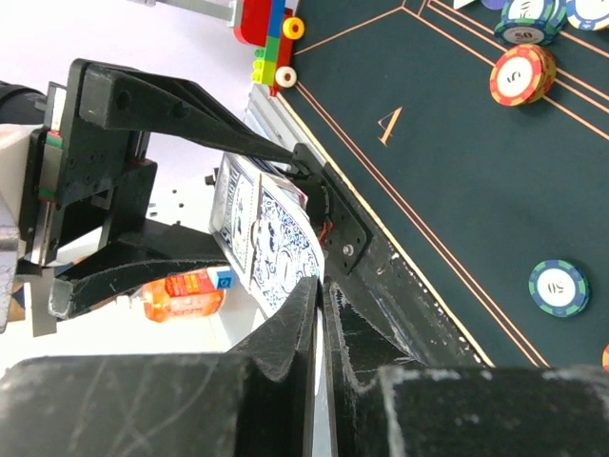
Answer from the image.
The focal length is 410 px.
Operator: Does point (407, 220) sit beyond the 0.2 m mark from the camera?
Robot: yes
Operator: Give the depth of point (167, 292) relative to the camera. Reply in plain English.
Robot: The photo places point (167, 292) at a depth of 0.805 m.
Operator: Out of point (458, 90) and point (378, 160), which one is the farther away? Reply in plain English.
Robot: Of the pair point (458, 90) and point (378, 160), the one farther out is point (378, 160).
